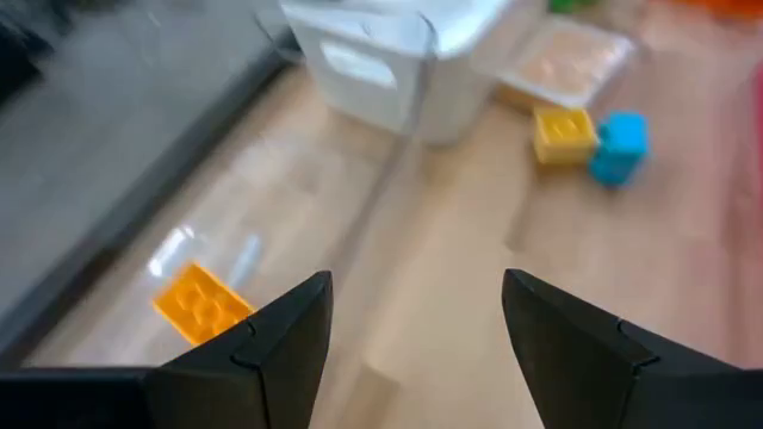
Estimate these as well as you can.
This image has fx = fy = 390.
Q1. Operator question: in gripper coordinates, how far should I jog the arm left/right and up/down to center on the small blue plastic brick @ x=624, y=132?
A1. 5.1 inches to the right, 1.0 inches up.

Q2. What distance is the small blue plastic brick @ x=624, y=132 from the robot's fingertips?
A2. About 7.4 inches.

